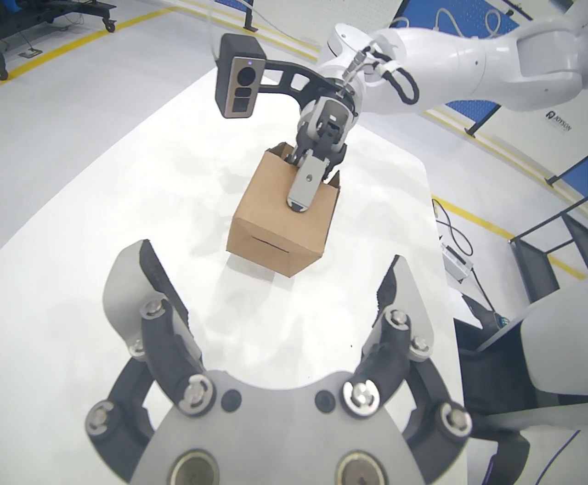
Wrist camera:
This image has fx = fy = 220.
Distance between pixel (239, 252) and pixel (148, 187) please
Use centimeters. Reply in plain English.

Measured point to point, pixel (239, 252) and pixel (148, 187) are 17.7 centimeters apart.

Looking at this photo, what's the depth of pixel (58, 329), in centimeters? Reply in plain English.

Pixel (58, 329) appears at a camera distance of 19.0 centimeters.

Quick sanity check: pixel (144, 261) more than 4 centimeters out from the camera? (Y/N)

Y.

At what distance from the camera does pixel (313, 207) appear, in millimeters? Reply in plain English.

Measured from the camera, pixel (313, 207) is 197 millimeters away.

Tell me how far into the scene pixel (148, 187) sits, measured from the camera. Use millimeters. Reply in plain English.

The depth of pixel (148, 187) is 294 millimeters.

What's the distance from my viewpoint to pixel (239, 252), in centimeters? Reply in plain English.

From the viewpoint of this photo, pixel (239, 252) is 22.7 centimeters away.

